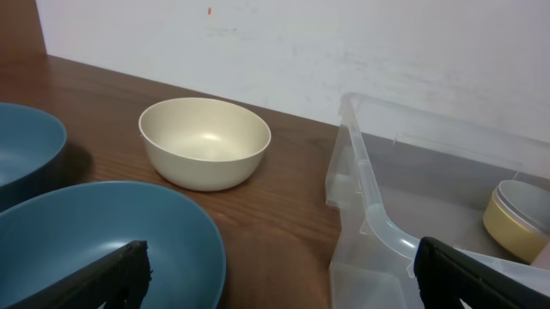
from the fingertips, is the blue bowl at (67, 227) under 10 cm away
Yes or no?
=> No
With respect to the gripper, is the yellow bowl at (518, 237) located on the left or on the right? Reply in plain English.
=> Looks like right.
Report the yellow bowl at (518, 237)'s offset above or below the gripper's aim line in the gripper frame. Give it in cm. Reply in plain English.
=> It's 17.4 cm down in the gripper's frame.
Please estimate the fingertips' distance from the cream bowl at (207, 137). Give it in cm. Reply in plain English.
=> Roughly 37.4 cm.
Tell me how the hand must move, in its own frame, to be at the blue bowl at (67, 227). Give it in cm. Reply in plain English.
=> You'd move 17.8 cm left, 8.6 cm down and 11.3 cm forward.
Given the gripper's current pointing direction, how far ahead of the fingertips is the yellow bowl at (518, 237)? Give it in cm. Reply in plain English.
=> It's 19.7 cm.
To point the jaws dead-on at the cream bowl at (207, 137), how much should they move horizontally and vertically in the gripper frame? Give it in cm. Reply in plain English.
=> It's 11.2 cm left and 9.9 cm down.
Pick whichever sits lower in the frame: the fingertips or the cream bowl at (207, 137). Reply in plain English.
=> The fingertips are lower in the frame.
